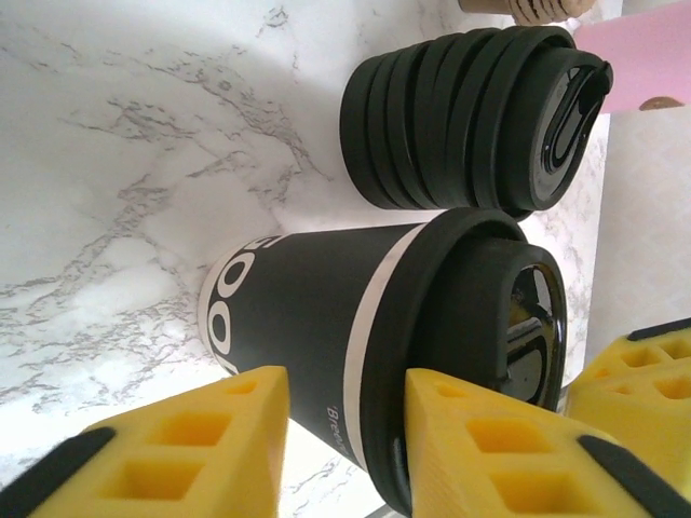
At what distance from the camera does point (x=18, y=326) appear?
a. 17mm
b. 66mm
c. 130mm
d. 34mm
=> c. 130mm
At what distance from the camera does point (x=379, y=401) appear?
a. 21mm
b. 44mm
c. 94mm
=> c. 94mm
At what distance from the camera does point (x=638, y=305) appear?
a. 3435mm
b. 1158mm
c. 1994mm
d. 672mm
=> d. 672mm
At what distance from the camera does point (x=606, y=413) appear?
a. 525mm
b. 263mm
c. 1046mm
d. 132mm
=> d. 132mm
At what distance from the camera does point (x=78, y=44) appear?
a. 135mm
b. 75mm
=> a. 135mm
At what distance from the camera does point (x=123, y=295) appear?
a. 152mm
b. 354mm
c. 232mm
d. 99mm
=> a. 152mm
What's the 3D distance point (x=123, y=295) to point (x=18, y=326)?
a. 60mm
b. 114mm
c. 32mm
d. 17mm
=> c. 32mm
